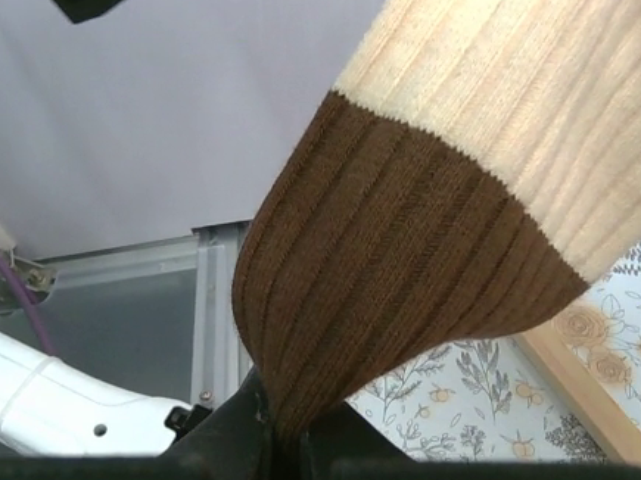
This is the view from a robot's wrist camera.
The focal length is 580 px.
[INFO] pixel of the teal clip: teal clip not found
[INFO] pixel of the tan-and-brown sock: 442,220
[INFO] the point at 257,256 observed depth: 3.8 inches
